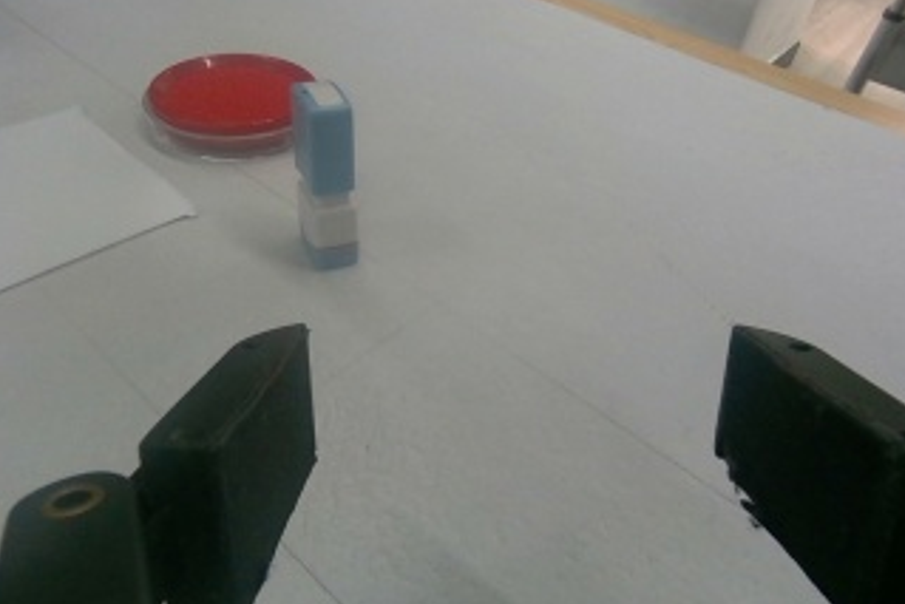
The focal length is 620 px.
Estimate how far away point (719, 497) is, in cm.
17.5
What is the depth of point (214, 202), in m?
0.247
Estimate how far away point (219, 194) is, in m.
0.251
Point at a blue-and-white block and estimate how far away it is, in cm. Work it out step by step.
Pixel: (321, 112)
Edges: (323, 83), (323, 194)
Size in the image = 194 − 83 = 111 px
True size ≈ 3.4 cm
Distance = focal length × true size ÷ size in the image = 620 × 3.4 ÷ 111 = 19.0 cm
